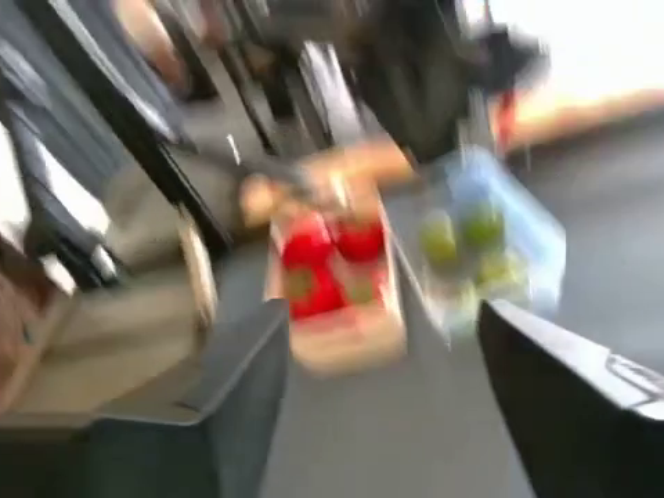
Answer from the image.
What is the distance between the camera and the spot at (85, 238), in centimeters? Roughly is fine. 76 cm.
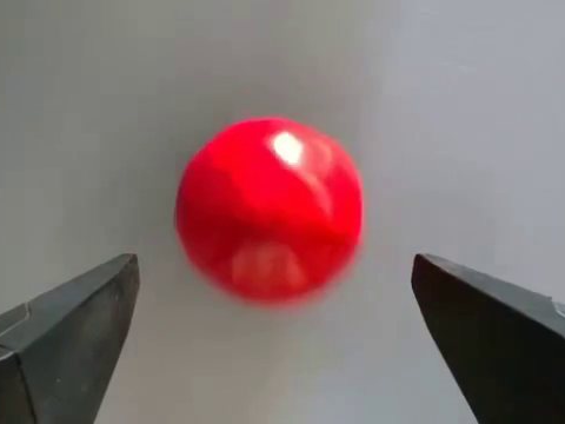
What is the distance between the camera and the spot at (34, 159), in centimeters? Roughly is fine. 17 cm.
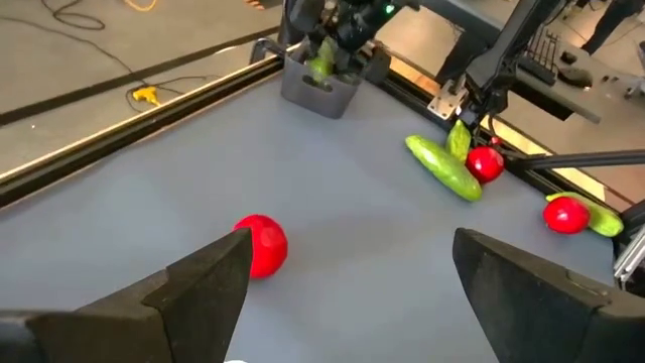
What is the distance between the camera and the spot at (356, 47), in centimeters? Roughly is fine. 53 cm.
